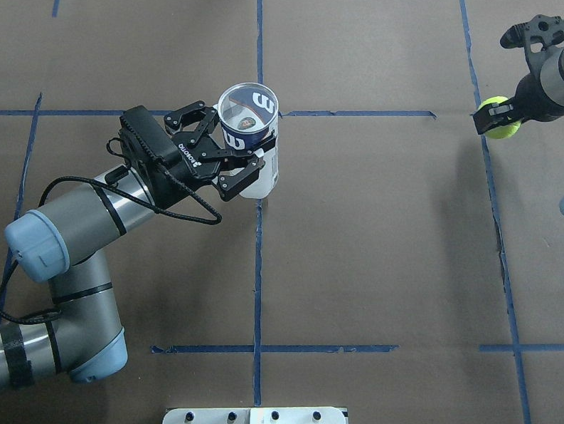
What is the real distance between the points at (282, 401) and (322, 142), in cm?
42.2
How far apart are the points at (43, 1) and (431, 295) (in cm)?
90.0
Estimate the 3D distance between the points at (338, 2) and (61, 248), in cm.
71.1
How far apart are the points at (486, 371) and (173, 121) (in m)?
0.589
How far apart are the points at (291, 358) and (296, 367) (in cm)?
1.5
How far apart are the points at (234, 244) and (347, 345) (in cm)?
23.6
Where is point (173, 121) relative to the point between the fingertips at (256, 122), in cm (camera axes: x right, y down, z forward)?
-10.8, 0.2, -2.6
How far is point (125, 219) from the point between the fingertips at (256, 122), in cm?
21.8
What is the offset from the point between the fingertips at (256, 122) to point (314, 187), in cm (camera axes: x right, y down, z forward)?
9.3, 9.4, 17.6
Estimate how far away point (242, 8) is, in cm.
98.0
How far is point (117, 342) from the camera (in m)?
0.635
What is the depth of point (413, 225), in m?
0.824
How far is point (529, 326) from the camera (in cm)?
76.9
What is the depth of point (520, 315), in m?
0.777
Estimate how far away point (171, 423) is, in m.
0.707
